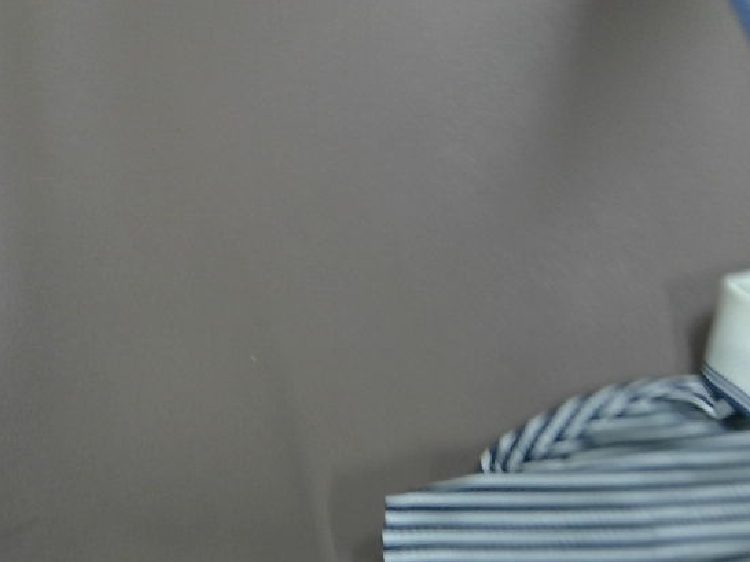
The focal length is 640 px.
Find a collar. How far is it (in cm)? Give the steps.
Location: (741, 367)
Endpoints: (741, 272), (741, 411)
Size in the image = 411 − 272 = 139 px
Real size ≈ 5.9 cm
Depth = focal length × real size ÷ size in the image = 640 × 5.9 ÷ 139 = 27.2 cm
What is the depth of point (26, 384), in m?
0.271
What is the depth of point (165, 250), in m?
0.292
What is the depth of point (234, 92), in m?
0.322
